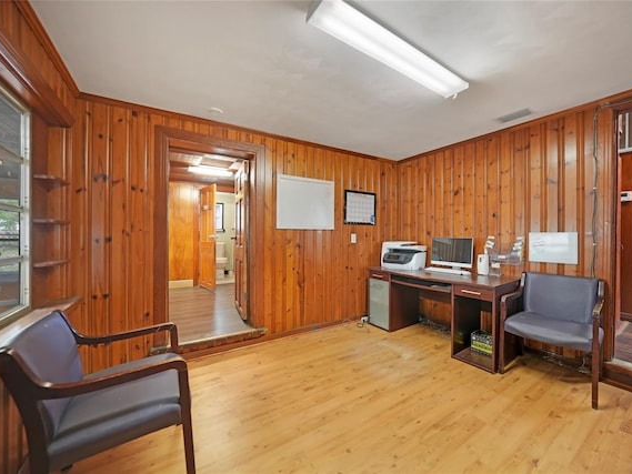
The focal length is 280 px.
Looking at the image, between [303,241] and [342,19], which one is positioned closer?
[342,19]

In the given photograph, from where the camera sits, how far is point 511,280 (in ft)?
8.94

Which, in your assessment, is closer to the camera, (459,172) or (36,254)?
(36,254)

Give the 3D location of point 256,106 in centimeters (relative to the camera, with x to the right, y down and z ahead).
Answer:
(-53, -117, 254)

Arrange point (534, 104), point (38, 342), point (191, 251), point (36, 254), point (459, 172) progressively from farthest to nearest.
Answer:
point (191, 251), point (459, 172), point (534, 104), point (36, 254), point (38, 342)

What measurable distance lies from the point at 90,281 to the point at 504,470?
10.3 ft

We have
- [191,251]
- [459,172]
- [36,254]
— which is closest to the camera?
[36,254]

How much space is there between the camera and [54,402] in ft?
4.19

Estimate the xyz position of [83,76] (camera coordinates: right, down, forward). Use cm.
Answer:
(-167, -116, 209)

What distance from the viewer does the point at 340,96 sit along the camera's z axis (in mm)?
2329

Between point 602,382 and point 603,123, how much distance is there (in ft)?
7.15

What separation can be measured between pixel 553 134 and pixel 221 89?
10.1 feet

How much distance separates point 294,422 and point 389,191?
3324mm

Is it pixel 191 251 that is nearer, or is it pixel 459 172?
pixel 459 172

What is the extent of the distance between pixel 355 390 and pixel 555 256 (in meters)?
2.27

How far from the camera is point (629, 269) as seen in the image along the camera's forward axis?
3546 mm

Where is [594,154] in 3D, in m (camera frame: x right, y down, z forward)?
(2.45, -0.72, 2.37)

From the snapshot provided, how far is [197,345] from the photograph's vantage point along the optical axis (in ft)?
9.34

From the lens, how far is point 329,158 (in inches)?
146

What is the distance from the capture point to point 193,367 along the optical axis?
103 inches

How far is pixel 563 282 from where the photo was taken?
8.01ft

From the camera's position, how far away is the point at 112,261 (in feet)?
8.19

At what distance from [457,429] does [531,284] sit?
1660 millimetres
